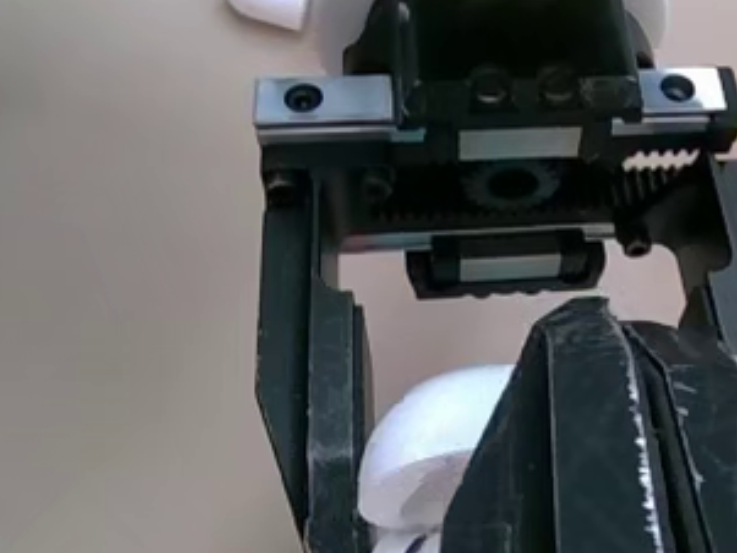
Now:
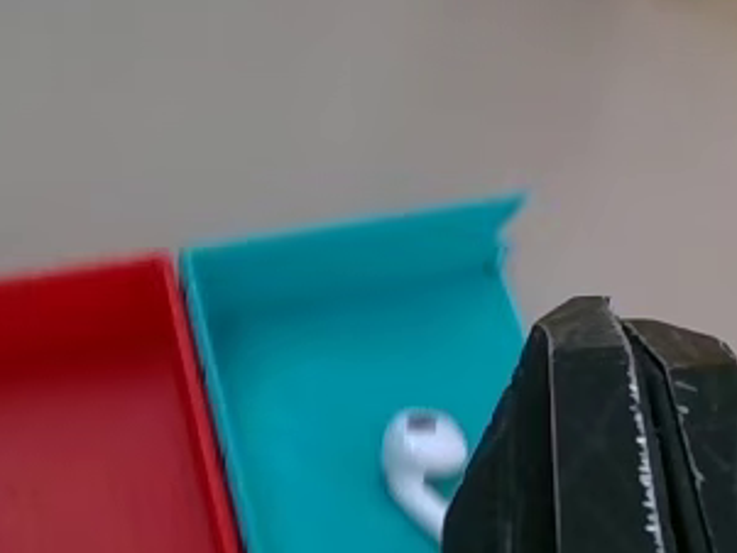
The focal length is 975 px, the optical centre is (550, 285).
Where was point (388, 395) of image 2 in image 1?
out of view
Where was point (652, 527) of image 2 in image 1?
on the gripper
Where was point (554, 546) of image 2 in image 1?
on the gripper
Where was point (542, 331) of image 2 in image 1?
on the gripper
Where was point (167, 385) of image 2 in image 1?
out of view
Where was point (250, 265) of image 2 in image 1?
out of view
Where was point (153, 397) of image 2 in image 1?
out of view
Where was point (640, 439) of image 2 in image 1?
on the gripper
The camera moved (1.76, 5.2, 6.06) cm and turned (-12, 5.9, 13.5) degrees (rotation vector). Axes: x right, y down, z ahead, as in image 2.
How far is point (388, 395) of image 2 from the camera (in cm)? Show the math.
Same point in image 1: out of view, so can't triangulate
Depth by eye ~ 20.9 cm
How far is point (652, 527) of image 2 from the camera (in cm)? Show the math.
Same point in image 1: it moves with the camera, so can't triangulate
Depth by eye ~ 6.2 cm
